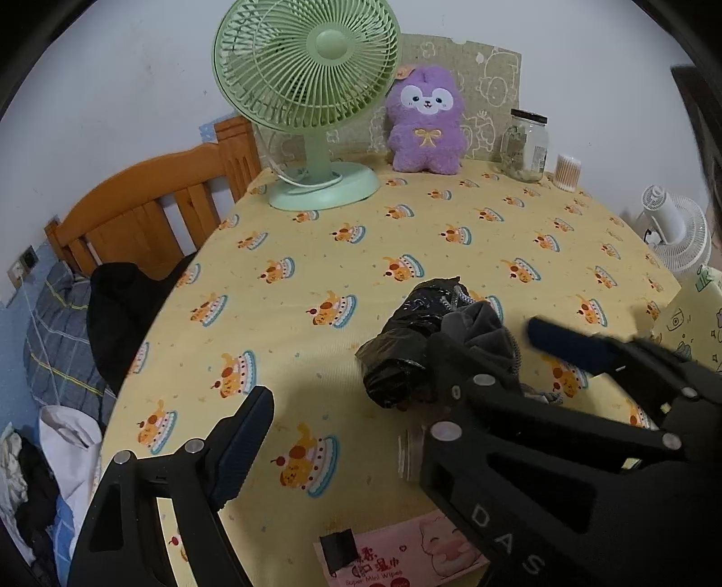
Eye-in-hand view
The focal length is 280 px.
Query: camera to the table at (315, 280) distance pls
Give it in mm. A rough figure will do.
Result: I'd say 241 millimetres.
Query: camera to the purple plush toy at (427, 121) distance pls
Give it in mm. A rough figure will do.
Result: I'd say 366 millimetres.
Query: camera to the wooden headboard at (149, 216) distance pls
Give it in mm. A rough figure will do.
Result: I'd say 532 millimetres.
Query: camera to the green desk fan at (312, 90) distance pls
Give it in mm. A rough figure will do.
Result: I'd say 207 millimetres.
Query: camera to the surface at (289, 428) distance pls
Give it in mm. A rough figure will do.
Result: I'd say 150 millimetres.
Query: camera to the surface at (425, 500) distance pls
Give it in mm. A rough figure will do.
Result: I'd say 117 millimetres.
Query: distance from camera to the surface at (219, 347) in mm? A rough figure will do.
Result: Close to 194 millimetres.
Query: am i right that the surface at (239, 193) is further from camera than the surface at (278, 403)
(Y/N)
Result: Y
